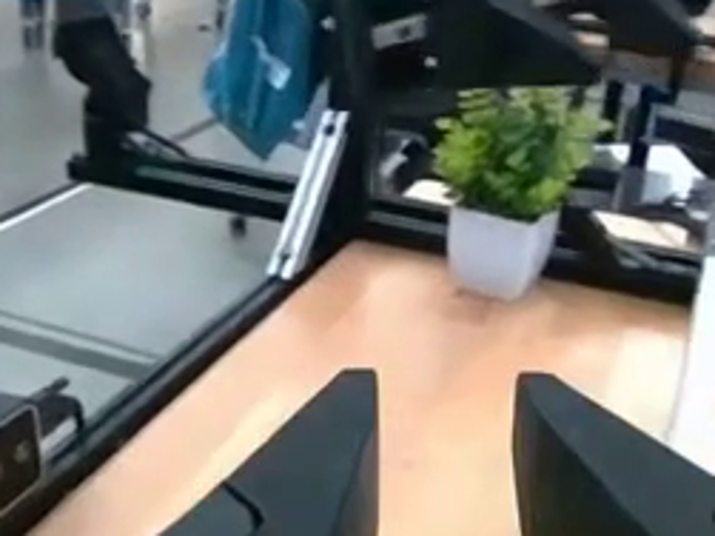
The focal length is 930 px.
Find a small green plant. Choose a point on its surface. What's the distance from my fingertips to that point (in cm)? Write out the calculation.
Where the fingertips would meet: at (459, 412), depth ≈ 10.9 cm
Small green plant: at (517, 146), depth ≈ 65.3 cm
Ahead = object depth − fingertip depth = 65.3 − 10.9 = 54.4 cm
Right of the fingertips ≈ 9.4 cm
Down from the fingertips ≈ -9.4 cm
Distance = √(ahead² + right² + down²) = √(54.4² + 9.4² + (-9.4)²) = 56.0 cm
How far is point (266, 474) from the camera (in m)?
0.077
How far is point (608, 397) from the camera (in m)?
0.580
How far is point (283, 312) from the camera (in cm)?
66.0
